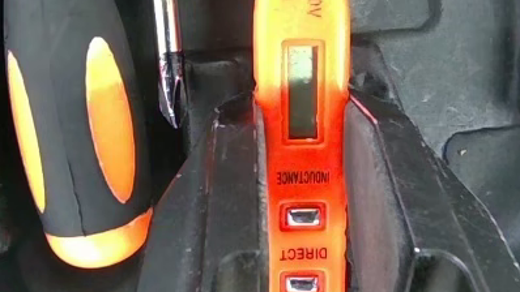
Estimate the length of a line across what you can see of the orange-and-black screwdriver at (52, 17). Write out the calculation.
Actual size ≈ 2.0 cm
Opposite edges: (4, 25), (116, 7)
Size in the image = √((116 - 4)² + (25 - 7)²) = 113 px
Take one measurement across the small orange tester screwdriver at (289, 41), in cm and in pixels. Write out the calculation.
Actual size ≈ 1.7 cm
Opposite edges: (252, 41), (350, 41)
Size in the image = 350 - 252 = 98 px
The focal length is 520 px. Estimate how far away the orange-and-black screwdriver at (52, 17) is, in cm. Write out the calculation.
Depth = focal length · actual size / size in the image = 520 · 2.0 / 113 = 9.2 cm
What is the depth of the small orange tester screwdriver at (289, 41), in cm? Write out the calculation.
Depth = focal length · actual size / size in the image = 520 · 1.7 / 98 = 9.0 cm
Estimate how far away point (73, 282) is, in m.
0.105
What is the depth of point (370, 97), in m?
0.093
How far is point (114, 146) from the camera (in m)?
0.096
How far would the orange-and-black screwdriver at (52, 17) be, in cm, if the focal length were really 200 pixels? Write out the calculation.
Depth = focal length · actual size / size in the image = 200 · 2.0 / 113 = 3.5 cm
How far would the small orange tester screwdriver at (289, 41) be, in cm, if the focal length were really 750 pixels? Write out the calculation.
Depth = focal length · actual size / size in the image = 750 · 1.7 / 98 = 13.0 cm
